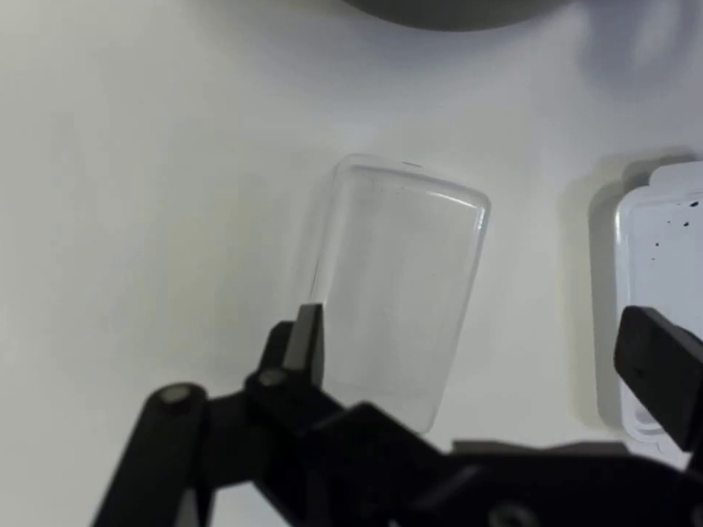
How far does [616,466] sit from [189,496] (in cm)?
7.2

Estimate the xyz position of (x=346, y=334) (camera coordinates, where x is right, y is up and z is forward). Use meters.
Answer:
(-0.003, -0.046, 0.347)

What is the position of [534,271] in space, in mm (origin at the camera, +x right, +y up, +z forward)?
(116, -5, 336)

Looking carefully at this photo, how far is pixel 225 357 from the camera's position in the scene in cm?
35.2

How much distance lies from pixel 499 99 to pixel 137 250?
0.796 feet

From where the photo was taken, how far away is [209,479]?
11.1 centimetres

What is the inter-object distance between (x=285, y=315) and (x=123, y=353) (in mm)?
109

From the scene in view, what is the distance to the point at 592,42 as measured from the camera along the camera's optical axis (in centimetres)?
31.5

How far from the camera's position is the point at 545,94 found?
32.0 centimetres

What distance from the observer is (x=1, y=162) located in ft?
1.105

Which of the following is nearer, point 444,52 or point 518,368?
point 444,52

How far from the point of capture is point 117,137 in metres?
0.332

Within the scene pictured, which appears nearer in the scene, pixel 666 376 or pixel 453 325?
pixel 666 376

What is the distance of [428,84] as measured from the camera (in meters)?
0.322

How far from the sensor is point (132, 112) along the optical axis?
330mm

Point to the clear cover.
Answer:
[403,271]

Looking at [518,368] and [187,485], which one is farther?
[518,368]

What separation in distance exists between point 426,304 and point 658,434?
0.586 ft
